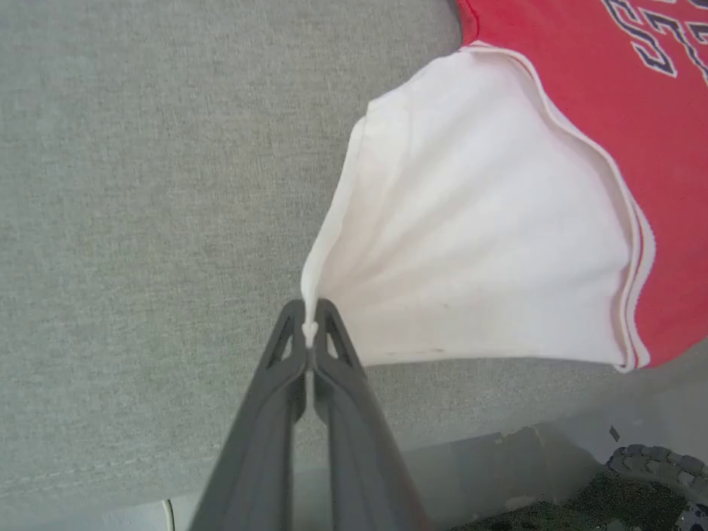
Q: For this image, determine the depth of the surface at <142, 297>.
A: around 15.6 centimeters
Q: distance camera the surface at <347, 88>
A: around 19.5 centimeters
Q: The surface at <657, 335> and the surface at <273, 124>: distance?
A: around 22.8 centimeters
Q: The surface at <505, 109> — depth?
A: around 19.5 centimeters
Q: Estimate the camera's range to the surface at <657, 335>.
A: around 20.3 centimeters
